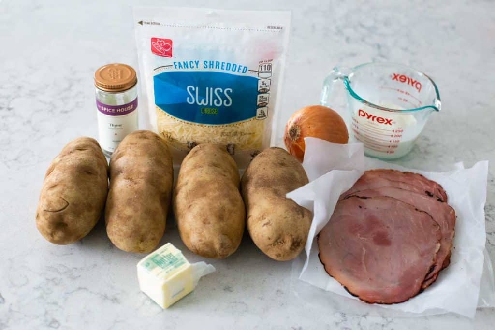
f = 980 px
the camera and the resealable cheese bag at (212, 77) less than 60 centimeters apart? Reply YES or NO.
NO
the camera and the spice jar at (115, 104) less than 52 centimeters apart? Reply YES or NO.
NO
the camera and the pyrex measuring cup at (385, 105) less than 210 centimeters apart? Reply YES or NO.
YES
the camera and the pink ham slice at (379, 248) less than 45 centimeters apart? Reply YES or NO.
NO
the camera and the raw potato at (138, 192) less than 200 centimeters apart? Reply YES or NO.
YES
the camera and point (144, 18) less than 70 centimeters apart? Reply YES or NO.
NO
